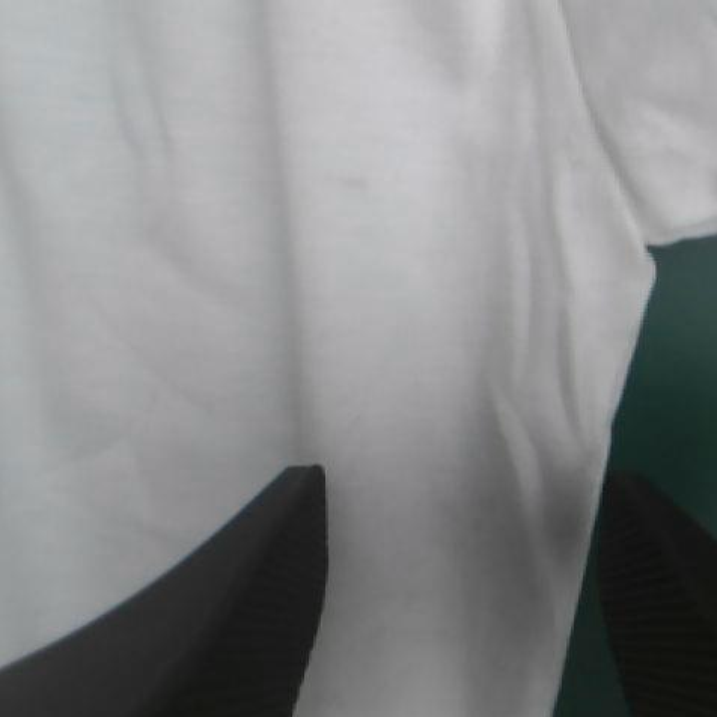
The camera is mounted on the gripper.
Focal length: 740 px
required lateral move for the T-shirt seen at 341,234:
left
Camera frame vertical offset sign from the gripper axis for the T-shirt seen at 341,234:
up
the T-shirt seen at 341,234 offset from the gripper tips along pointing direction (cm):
3.7
